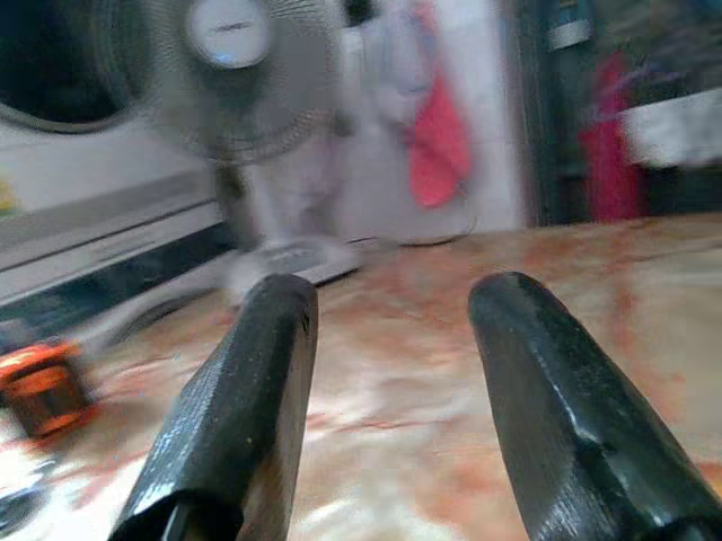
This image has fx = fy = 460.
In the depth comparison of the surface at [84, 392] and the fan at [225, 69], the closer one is the surface at [84, 392].
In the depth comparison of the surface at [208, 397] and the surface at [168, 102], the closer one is the surface at [208, 397].
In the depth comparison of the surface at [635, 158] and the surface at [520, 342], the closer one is the surface at [520, 342].
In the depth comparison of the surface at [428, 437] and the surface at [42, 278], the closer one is the surface at [428, 437].
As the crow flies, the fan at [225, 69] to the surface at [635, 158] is 66.5 cm.
